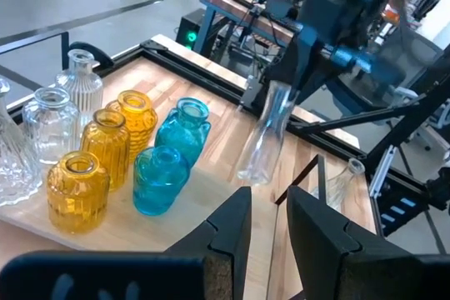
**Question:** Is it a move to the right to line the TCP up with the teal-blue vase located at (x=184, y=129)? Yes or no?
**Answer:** No

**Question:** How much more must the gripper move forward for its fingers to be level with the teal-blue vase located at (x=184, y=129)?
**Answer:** Approx. 262 millimeters.

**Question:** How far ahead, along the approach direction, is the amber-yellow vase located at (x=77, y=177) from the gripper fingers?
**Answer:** About 148 millimeters.

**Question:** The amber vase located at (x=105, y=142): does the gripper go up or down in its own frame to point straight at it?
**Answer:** To aim directly at the amber vase located at (x=105, y=142), the end effector must shift, in its own frame, down.

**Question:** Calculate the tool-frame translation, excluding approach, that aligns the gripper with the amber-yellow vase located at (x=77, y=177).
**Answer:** To line the gripper up with the amber-yellow vase located at (x=77, y=177) in its own frame, it should move 184 millimeters to the left and 61 millimeters down.

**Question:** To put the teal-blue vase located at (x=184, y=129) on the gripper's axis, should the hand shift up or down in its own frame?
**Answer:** In the gripper's own frame, pointing straight at the teal-blue vase located at (x=184, y=129) requires the gripper to move down.

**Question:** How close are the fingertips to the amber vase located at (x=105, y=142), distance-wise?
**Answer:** The amber vase located at (x=105, y=142) is 276 millimeters away.

